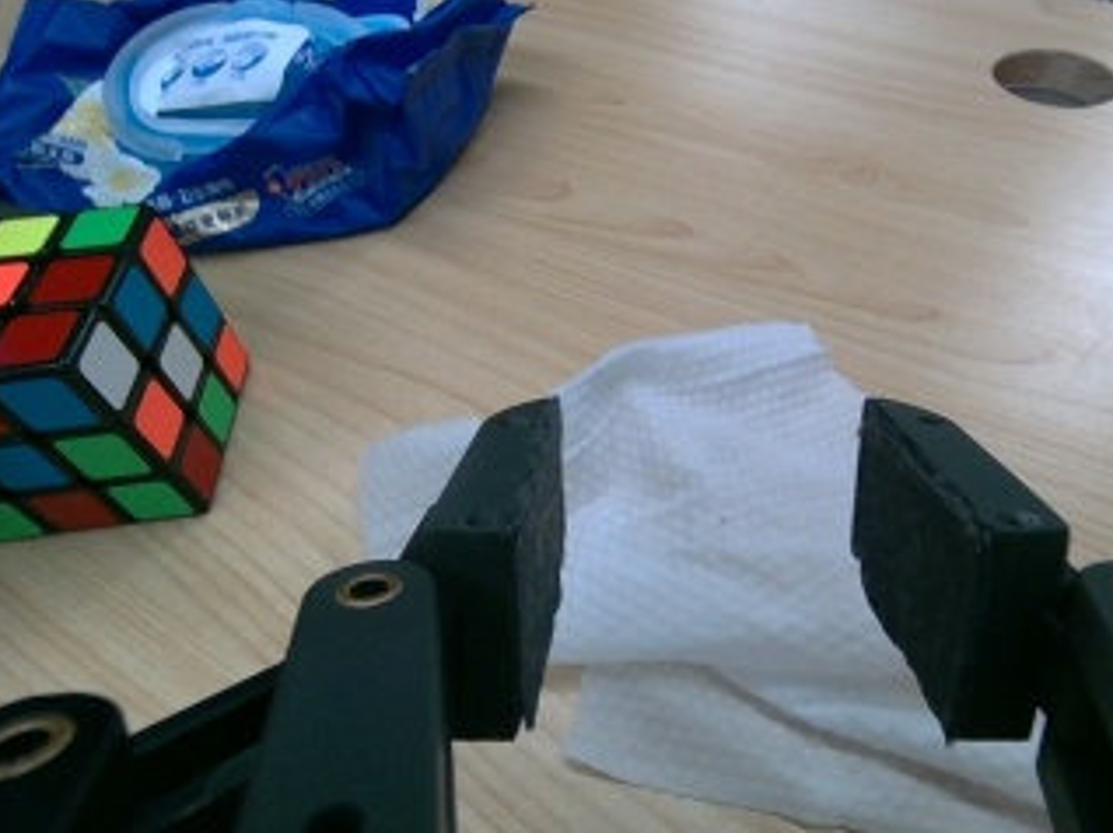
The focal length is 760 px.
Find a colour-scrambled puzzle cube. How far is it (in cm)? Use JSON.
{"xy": [75, 351], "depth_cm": 15.1}
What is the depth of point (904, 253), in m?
0.245
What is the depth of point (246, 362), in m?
0.221
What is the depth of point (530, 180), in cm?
28.1
